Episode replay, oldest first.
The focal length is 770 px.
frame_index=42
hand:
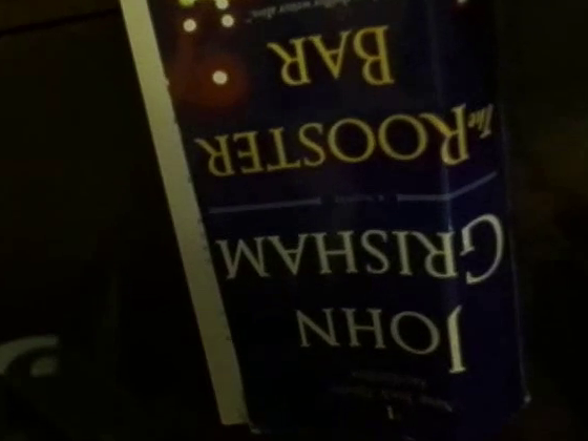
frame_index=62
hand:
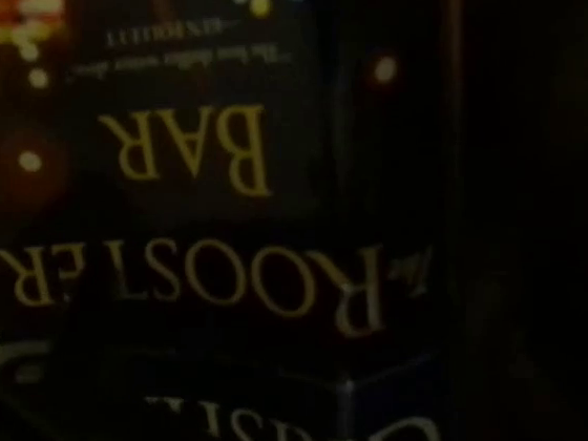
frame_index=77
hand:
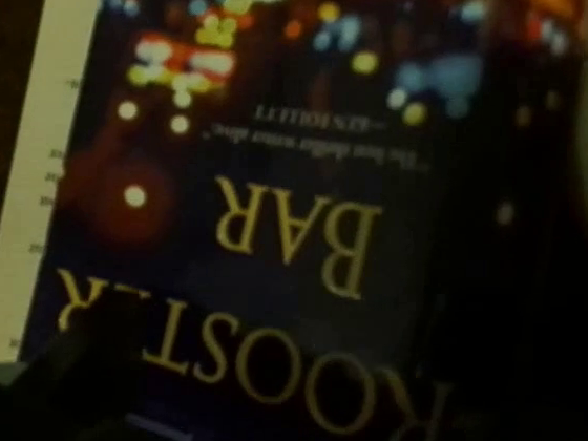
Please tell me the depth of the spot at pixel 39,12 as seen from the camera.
It's about 18.4cm away.
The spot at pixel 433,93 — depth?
The depth is 13.5cm.
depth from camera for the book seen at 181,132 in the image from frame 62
The camera is 13.7cm from the book seen at 181,132 in the image from frame 62.
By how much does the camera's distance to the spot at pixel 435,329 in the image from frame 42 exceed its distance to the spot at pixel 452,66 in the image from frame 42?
Just about 3.5cm.
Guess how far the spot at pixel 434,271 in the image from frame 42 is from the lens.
About 24.2cm.
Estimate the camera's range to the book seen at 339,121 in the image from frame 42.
It's about 22.8cm away.
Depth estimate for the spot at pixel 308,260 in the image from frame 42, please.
Depth: 25.1cm.
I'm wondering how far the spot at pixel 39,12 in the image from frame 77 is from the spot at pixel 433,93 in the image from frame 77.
Just about 10.4cm.
